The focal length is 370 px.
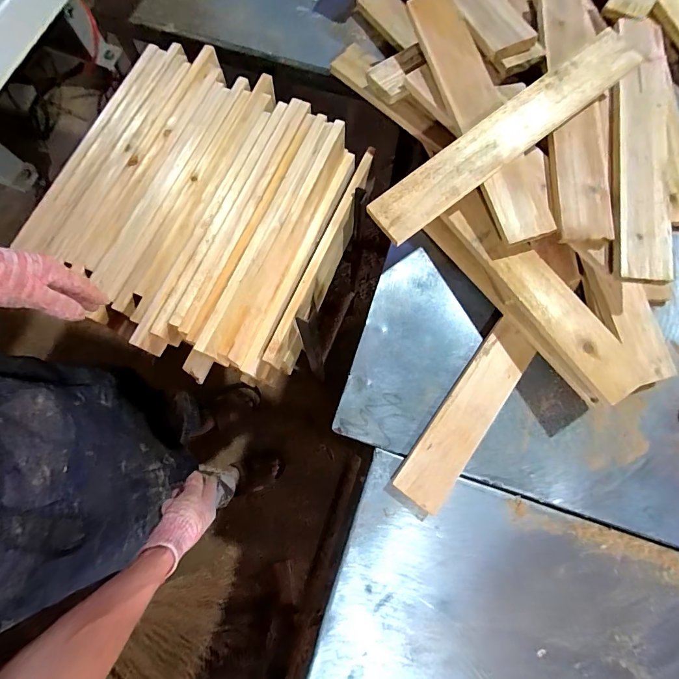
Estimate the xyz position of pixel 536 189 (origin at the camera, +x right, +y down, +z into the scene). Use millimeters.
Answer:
(330, -250, 615)

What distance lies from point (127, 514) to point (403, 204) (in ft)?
2.120

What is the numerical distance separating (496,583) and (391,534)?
175mm

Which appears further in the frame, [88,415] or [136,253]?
[136,253]

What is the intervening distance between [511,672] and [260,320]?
666 mm

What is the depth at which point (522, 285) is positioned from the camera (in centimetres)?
59.7

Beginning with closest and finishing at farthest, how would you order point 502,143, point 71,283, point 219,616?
1. point 71,283
2. point 502,143
3. point 219,616

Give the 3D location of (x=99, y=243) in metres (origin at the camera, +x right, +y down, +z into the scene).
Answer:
(-0.405, -0.162, 0.620)

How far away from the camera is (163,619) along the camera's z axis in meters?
1.062

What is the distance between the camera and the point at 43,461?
0.425 m

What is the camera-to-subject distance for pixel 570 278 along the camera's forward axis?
2.141ft

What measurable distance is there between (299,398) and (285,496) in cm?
32.8

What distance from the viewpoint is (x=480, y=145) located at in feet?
1.922

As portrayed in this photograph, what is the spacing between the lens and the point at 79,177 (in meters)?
0.646

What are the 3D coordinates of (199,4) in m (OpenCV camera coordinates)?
(-0.318, -0.762, 0.838)

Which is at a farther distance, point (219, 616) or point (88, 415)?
point (219, 616)

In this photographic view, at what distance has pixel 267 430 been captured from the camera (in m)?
1.277

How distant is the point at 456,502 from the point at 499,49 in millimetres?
774

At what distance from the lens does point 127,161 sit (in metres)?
0.664

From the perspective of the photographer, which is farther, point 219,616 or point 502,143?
point 219,616

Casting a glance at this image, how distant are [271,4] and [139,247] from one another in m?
0.661

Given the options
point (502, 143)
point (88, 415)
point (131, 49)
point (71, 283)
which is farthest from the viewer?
point (131, 49)

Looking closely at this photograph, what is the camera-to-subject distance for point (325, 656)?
1.774ft
